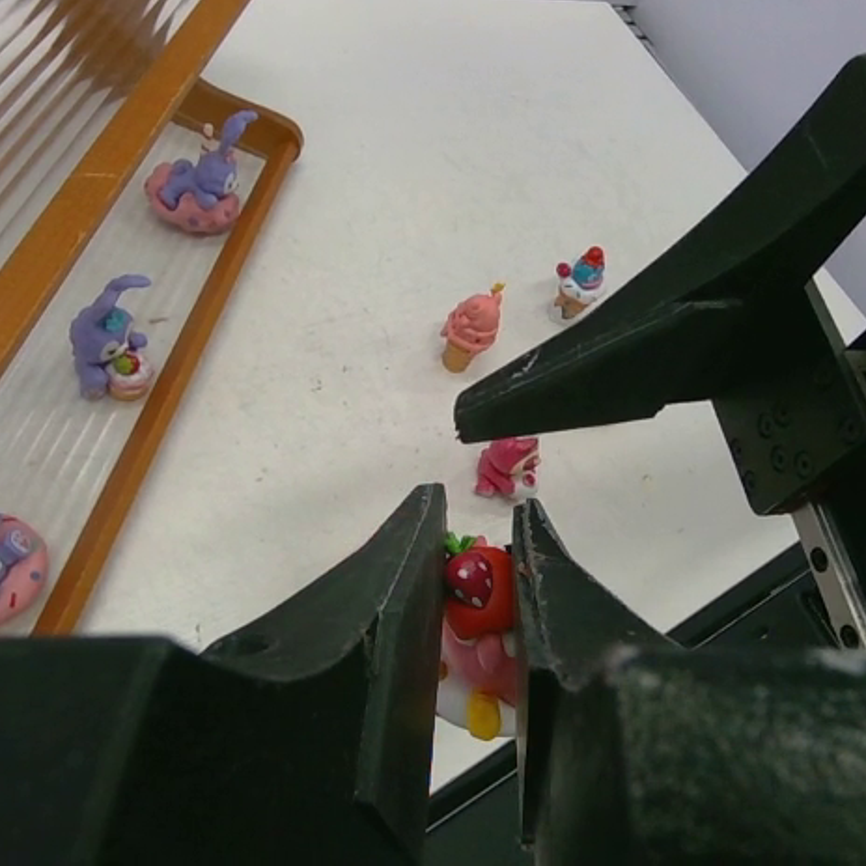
If a level laser beam moves upward across the image from its bottom, which of the strawberry cake toy at pixel [476, 680] or the purple bunny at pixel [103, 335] does it cross first?
the strawberry cake toy
Rebuilding this photo as paper cutout layers, should the purple bunny be placed in front of the strawberry cake toy at pixel [476, 680]?
no
If depth keying removed only the more distant of the purple bunny and the strawberry cake toy at pixel [476, 680], would the strawberry cake toy at pixel [476, 680] disappear from the picture?
no
Would sliding the pink bear-and-cone toy at pixel [473, 325] leftward in the image start closing the horizontal gap to the purple bunny?
yes
Which edge should a side-to-side scan start from, left or right, if the purple bunny is meant to come ahead of the strawberry cake toy at pixel [476, 680]?
left
